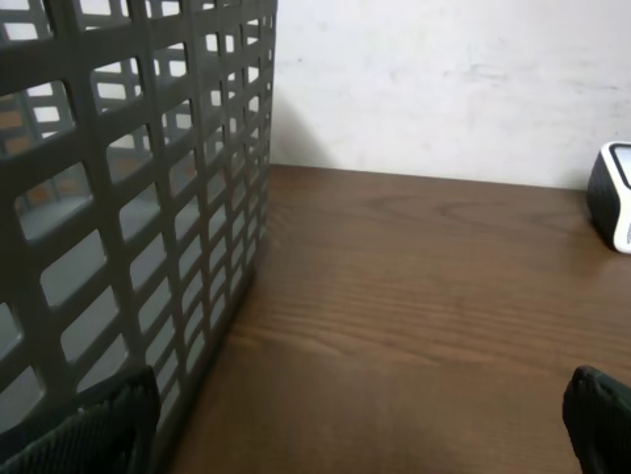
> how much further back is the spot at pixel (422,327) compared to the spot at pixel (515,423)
About 3.1 inches
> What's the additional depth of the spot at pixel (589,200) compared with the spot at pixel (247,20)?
About 9.8 inches
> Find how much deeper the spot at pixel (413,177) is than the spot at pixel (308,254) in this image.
About 6.2 inches
